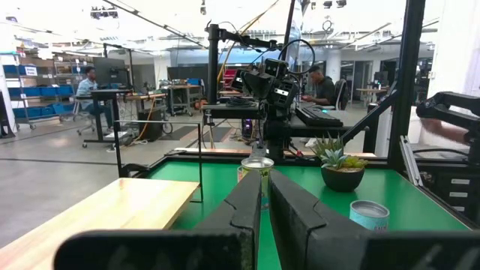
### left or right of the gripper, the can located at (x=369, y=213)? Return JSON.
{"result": "right"}

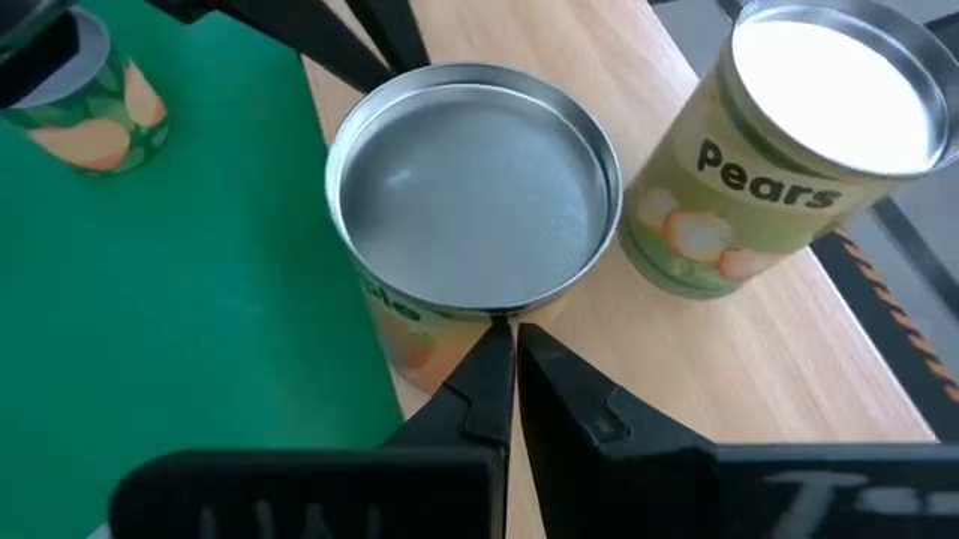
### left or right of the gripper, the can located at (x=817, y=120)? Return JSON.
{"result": "right"}

